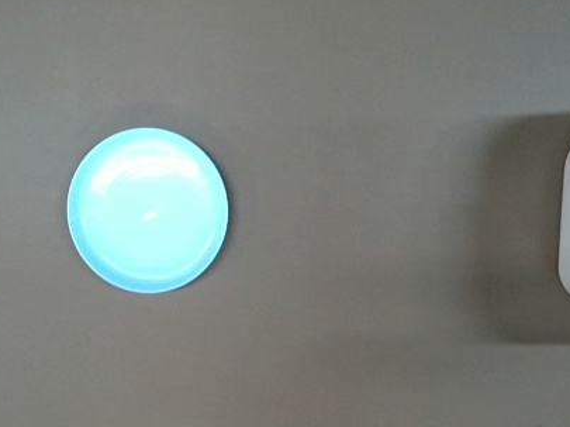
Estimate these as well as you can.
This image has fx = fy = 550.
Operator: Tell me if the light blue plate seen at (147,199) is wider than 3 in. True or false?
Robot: true
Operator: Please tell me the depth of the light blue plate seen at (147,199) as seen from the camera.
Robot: 24.7 in
